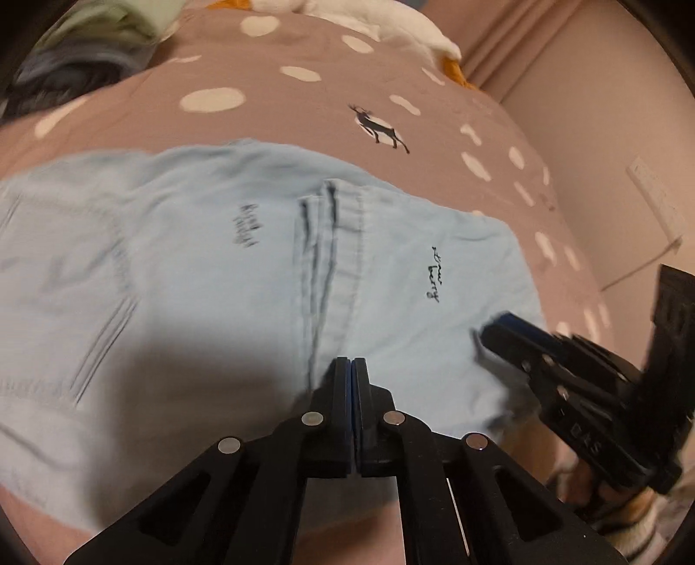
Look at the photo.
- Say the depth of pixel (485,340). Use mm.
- 159 mm
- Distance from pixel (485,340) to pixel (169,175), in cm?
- 22.0 cm
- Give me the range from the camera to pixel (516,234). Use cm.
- 30.9 cm
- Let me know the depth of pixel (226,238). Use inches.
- 4.7 in
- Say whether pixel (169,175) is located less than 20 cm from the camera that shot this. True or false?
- True
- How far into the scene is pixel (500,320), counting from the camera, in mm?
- 158 mm
